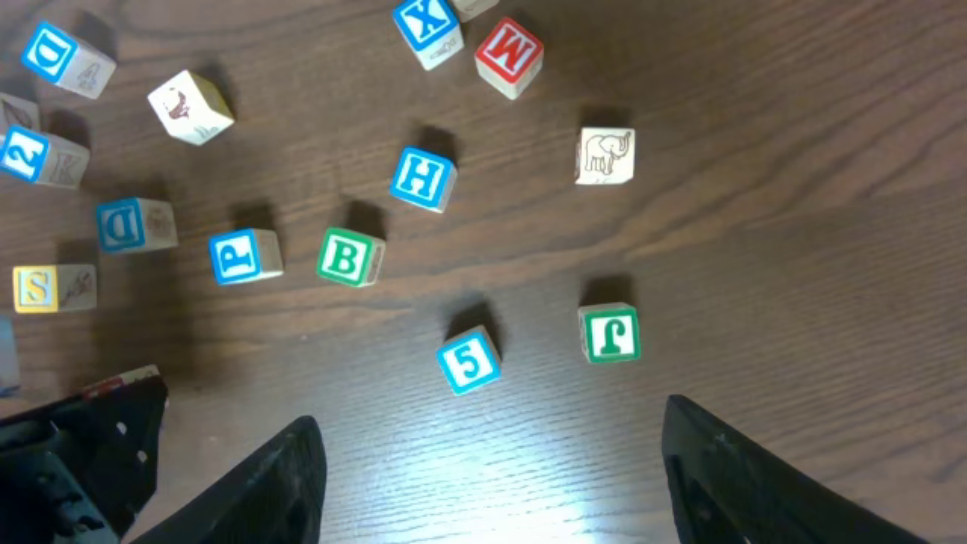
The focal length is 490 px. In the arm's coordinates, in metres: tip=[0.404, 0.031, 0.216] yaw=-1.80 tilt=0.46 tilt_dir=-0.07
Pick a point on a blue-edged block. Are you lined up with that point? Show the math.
Blue-edged block: pixel (425, 179)
Where the gripper would land: (506, 332)
Gap right in the image: about -0.047 m
Gap up in the image: about 0.093 m
Image right, in the arm's axes = (cos(yaw), sin(yaw)) = (cos(-1.80), sin(-1.80)) = (-0.227, -0.974)
Image up, in the arm's axes = (-sin(yaw), cos(yaw)) = (0.974, -0.227)
Move = gap right * image right + gap up * image up = -0.047 * (-0.227, -0.974) + 0.093 * (0.974, -0.227) = (0.101, 0.025) m
New position = tip + move = (0.404, 0.031) + (0.101, 0.025) = (0.505, 0.056) m
Length of the move = sqrt(0.101^2 + 0.025^2) = 0.104 m
Lined up (within 0.02 m)? 0.104 >= 0.02, so no
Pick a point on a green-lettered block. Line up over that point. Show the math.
Green-lettered block: pixel (351, 256)
Where the gripper would land: (506, 332)
Gap right in the image: about -0.092 m
Gap up in the image: about 0.047 m
Image right, in the arm's axes = (cos(yaw), sin(yaw)) = (cos(-1.80), sin(-1.80)) = (-0.227, -0.974)
Image up, in the arm's axes = (-sin(yaw), cos(yaw)) = (0.974, -0.227)
Move = gap right * image right + gap up * image up = -0.092 * (-0.227, -0.974) + 0.047 * (0.974, -0.227) = (0.067, 0.079) m
New position = tip + move = (0.404, 0.031) + (0.067, 0.079) = (0.471, 0.110) m
Length of the move = sqrt(0.067^2 + 0.079^2) = 0.104 m
Lined up before the move (within 0.02 m)? 0.104 >= 0.02, so no
